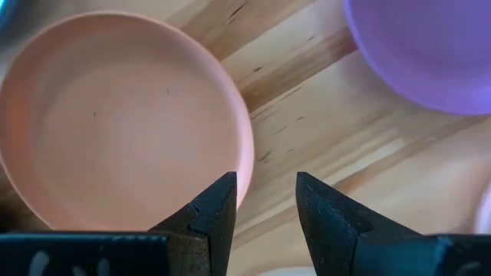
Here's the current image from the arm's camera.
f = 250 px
- how much further forward from the fingertips to the purple plate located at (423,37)
(in metres) Tell me briefly.
- Roughly 0.093 m ahead of the tips.
- If the end effector should aim straight at the purple plate, what in-plane move is needed? (in metres) Tell me briefly.
- 0.115 m right and 0.064 m up, then it's aligned.
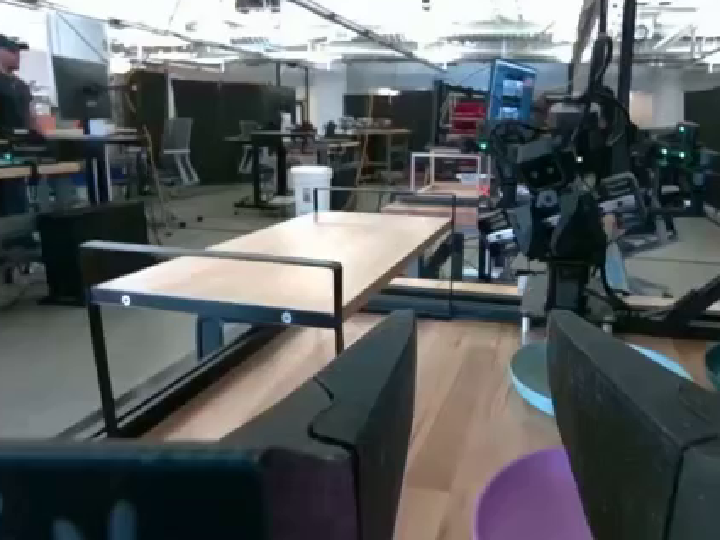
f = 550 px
- how much further forward from the fingertips to the purple plate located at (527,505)
(in metres) Tell me briefly.
- Roughly 0.202 m ahead of the tips.
- If the end effector should aim straight at the purple plate, what in-plane move is needed? (in metres) Tell me briefly.
- 0.052 m right and 0.252 m down, then it's aligned.
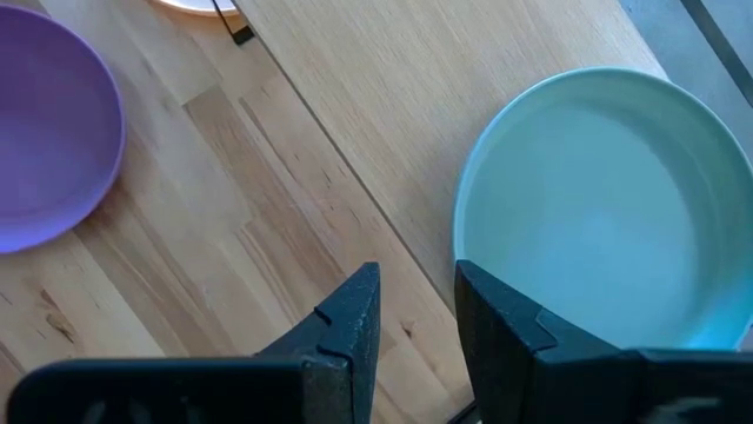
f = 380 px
- how much further forward from the fingertips to the pale green plate located at (605,200)
(in metres) Tell me briefly.
- Roughly 0.117 m ahead of the tips.
- If the end effector should aim straight at the purple plate located at (61,113), what in-plane move is needed? (in metres) Tell me briefly.
- 0.284 m left and 0.022 m up, then it's aligned.
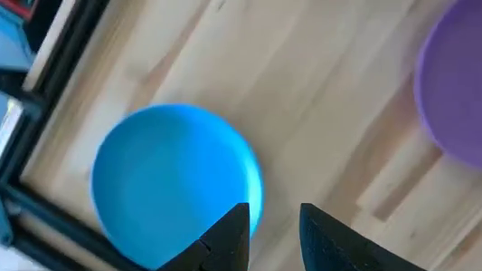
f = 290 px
- how much further forward from the fingertips to the blue plate located at (175,169)
(in metres) Tell me briefly.
- Roughly 0.231 m ahead of the tips.
- If the end effector should aim straight at the purple plate located at (477,69), what in-plane move is needed? (in metres) Tell me briefly.
- 0.231 m right and 0.046 m up, then it's aligned.
